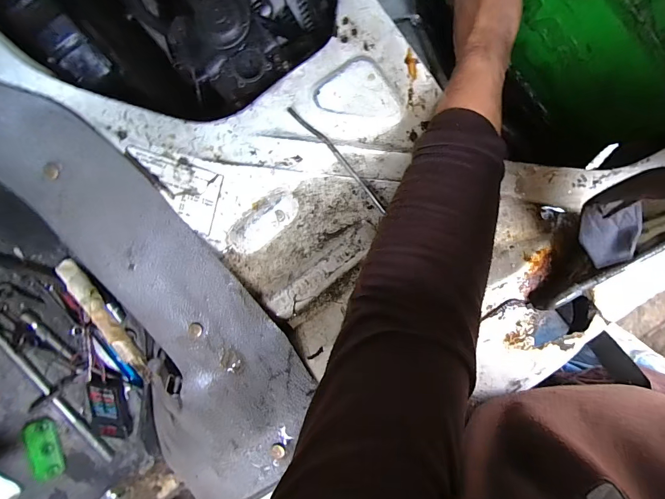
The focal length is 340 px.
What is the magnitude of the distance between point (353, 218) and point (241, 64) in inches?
8.83

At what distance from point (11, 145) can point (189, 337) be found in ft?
0.884

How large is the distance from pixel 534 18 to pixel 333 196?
290 millimetres

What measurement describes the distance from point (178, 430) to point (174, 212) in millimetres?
261

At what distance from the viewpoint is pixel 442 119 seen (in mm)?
312

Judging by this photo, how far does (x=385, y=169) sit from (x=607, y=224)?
0.213 metres

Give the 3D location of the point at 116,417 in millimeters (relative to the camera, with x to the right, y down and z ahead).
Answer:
(-352, 274, 559)

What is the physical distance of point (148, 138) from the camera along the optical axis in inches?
14.33

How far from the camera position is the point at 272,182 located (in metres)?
0.376

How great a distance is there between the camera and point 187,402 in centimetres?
39.8

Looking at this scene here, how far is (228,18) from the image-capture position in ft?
1.245

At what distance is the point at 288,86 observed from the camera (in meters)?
0.356

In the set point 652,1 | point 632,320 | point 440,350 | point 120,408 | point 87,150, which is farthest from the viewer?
point 632,320

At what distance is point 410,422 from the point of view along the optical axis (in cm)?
20.2

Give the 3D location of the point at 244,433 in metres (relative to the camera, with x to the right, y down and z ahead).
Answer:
(-0.097, 0.203, 0.379)

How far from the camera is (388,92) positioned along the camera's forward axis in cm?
36.5

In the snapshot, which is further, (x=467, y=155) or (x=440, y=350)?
(x=467, y=155)

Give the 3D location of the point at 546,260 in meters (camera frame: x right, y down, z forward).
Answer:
(0.227, 0.012, 0.364)

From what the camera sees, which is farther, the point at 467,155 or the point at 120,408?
the point at 120,408

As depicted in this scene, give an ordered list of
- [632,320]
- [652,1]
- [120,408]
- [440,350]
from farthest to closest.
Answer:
[632,320]
[120,408]
[652,1]
[440,350]

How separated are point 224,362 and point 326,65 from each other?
1.140 feet

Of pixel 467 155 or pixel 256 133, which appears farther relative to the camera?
pixel 256 133

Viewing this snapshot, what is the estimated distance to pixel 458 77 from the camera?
0.325 m
